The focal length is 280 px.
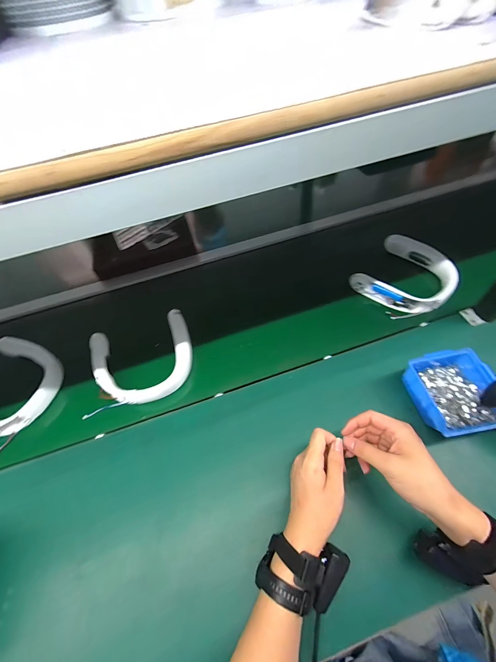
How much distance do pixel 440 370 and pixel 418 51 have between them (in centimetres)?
50.9

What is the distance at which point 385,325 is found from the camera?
0.74 m

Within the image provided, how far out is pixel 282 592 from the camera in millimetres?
337

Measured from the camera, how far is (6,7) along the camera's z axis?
547mm

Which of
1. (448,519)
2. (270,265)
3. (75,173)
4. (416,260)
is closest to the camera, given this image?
(75,173)

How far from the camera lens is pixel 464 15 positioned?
301 mm

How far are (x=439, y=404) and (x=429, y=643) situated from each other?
1.169ft

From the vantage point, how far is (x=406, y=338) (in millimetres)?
763

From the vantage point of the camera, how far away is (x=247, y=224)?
1583 mm

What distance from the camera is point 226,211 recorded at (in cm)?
156.5

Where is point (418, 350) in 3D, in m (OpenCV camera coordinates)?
(0.467, 0.054, 0.760)

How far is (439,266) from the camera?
0.72 m

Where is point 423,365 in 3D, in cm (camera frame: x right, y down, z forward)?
(35.9, 7.1, 56.5)

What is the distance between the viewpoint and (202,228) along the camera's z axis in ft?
5.52

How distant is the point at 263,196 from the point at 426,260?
3.188 ft

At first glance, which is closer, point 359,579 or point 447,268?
point 359,579

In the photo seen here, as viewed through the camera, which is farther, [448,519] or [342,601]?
[342,601]

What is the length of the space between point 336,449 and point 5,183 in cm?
45.9

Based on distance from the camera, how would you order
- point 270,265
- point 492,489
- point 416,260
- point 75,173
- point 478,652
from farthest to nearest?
point 270,265 > point 416,260 > point 492,489 > point 478,652 > point 75,173

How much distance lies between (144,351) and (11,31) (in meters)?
0.78

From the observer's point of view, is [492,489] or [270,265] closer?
[492,489]

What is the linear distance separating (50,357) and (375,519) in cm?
74.0

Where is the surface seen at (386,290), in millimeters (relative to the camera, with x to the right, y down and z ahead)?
(331, -96, 663)
